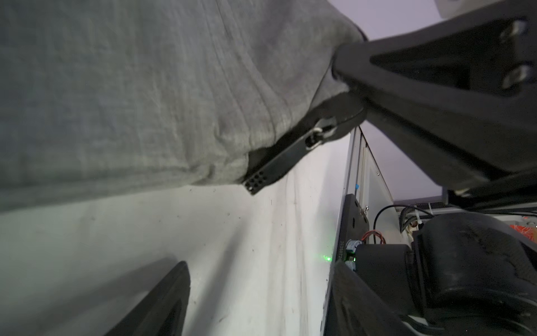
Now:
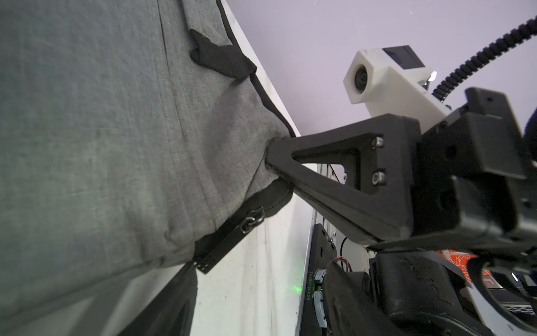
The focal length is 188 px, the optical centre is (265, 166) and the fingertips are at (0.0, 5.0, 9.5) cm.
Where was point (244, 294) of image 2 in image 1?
[273, 251]
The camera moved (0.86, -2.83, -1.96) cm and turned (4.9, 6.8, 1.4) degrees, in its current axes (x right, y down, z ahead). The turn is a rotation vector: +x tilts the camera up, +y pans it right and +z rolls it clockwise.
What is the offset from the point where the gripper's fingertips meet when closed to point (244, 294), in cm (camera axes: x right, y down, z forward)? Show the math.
In image 1: (273, 251)
Lens distortion: small, but non-square pixels can throw off triangulation
Estimated depth ≈ 16.5 cm
Right of the camera ≈ -1.8 cm
Down from the camera ≈ 10.6 cm
From the fingertips = (right, down, depth) - fingertips = (-1.8, 10.6, 16.5) - (0.0, 5.0, 9.5) = (-1.8, 5.6, 7.0) cm
Would closing now pinch that exact spot? no
